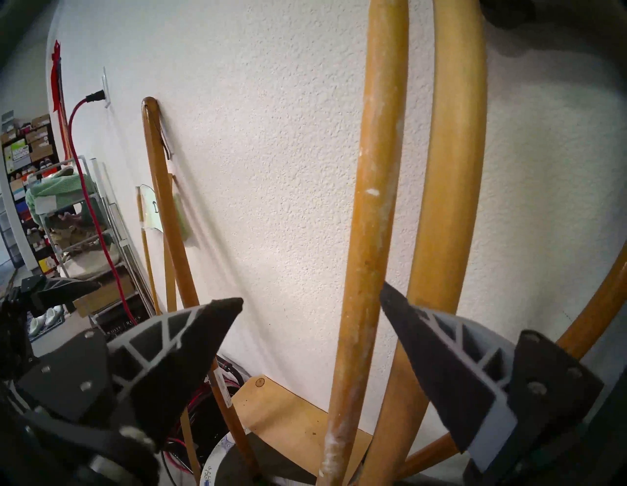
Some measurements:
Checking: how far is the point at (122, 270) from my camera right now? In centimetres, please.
105.8 cm
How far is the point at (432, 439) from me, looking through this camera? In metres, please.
0.360 m
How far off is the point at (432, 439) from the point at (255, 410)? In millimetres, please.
428 mm
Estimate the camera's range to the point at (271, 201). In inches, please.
13.5 in
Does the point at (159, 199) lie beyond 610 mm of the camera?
nope
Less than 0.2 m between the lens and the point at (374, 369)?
nope
